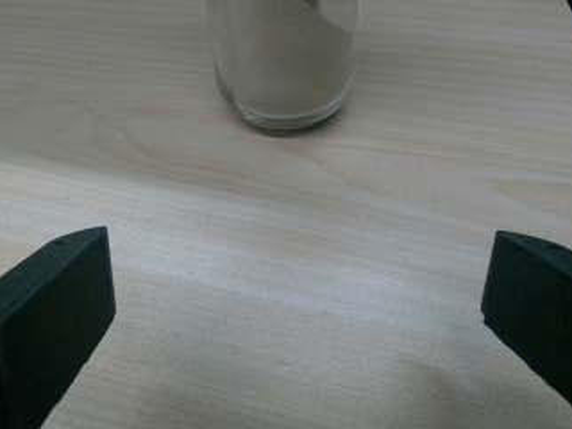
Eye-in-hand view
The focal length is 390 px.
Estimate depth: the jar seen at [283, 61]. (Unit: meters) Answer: Approximately 0.190 m.
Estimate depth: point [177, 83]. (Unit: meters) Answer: Approximately 0.248 m.
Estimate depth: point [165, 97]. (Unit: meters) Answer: Approximately 0.239 m.
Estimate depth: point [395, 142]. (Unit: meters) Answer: Approximately 0.218 m.
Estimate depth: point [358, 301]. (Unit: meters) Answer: Approximately 0.163 m.
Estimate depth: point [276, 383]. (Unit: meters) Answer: Approximately 0.144 m.
